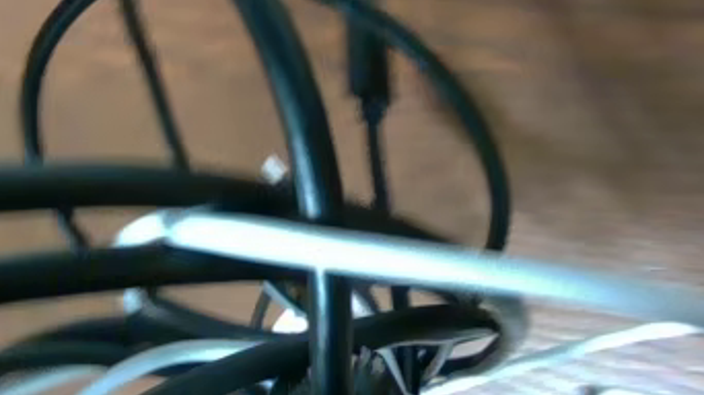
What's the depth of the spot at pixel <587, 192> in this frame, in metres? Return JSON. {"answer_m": 0.225}
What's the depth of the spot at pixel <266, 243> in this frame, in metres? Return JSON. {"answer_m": 0.085}
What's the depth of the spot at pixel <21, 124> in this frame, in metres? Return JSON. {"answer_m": 0.435}
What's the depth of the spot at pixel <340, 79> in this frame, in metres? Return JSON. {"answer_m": 0.288}
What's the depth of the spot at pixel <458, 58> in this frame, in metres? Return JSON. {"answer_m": 0.257}
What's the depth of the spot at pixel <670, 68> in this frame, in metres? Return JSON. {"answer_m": 0.214}
